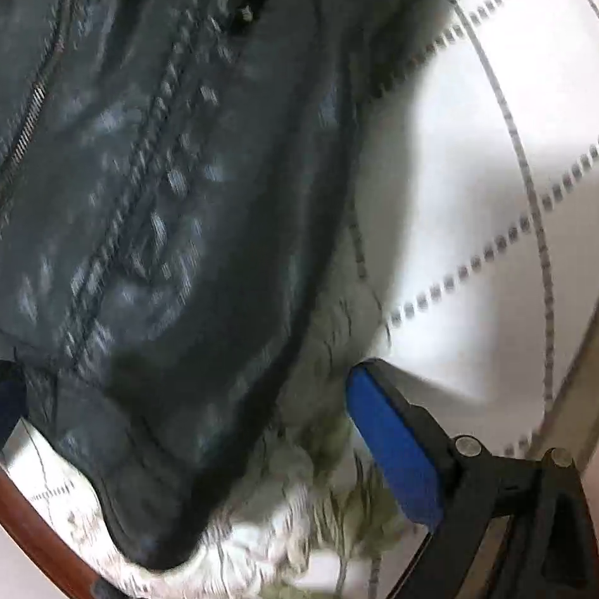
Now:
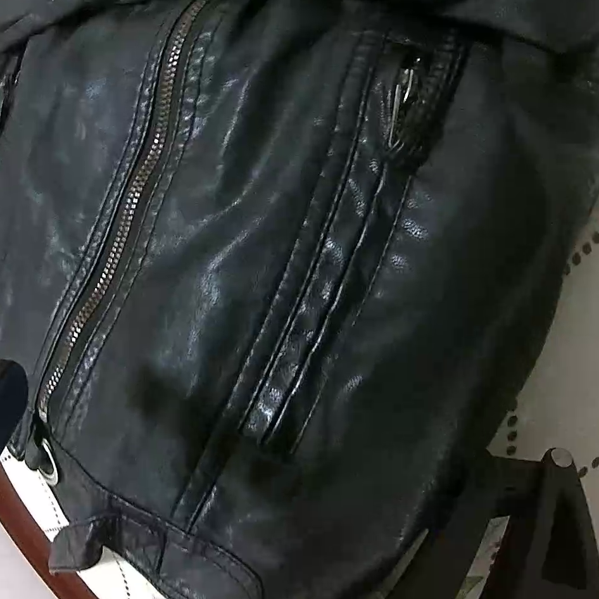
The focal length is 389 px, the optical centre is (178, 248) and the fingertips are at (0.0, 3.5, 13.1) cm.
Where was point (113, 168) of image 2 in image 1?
[27, 73]
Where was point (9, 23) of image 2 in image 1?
out of view
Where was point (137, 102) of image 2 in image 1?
[46, 20]
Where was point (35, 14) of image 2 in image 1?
out of view
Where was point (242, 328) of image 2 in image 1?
[114, 179]
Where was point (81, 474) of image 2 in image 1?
out of view
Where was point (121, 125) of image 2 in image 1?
[34, 39]
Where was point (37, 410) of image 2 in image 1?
out of view
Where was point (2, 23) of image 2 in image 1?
out of view
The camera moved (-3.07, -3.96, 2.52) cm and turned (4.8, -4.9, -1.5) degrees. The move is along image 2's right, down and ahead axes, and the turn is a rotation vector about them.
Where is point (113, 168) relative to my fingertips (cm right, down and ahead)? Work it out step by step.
Match in image 1: (27, 73)
Lens distortion: too large to triangulate
Depth by eye ≈ 15.0 cm
Right of the camera = (x − centre x) × depth ÷ focal length = (113 − 178) × 15.0 ÷ 389 = -2.5 cm
Down from the camera = (y − centre y) × depth ÷ focal length = (168 − 248) × 15.0 ÷ 389 = -3.1 cm
Offset = (right, down, depth) − fingertips = (-2.5, -3.1, 15.0) − (0.0, 3.5, 13.1) = (-2.5, -6.6, 1.9) cm
Would closing now pinch that exact spot? no
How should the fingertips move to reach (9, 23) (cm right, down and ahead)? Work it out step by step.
Match in image 1: out of view, so can't triangulate
Depth by eye ≈ 22.2 cm
Right of the camera ≈ -11.9 cm
Down from the camera ≈ -15.9 cm
Offset = (right, down, depth) − fingertips = (-11.9, -15.9, 22.2) − (0.0, 3.5, 13.1) = (-11.9, -19.4, 9.1) cm
Would closing now pinch that exact spot? no
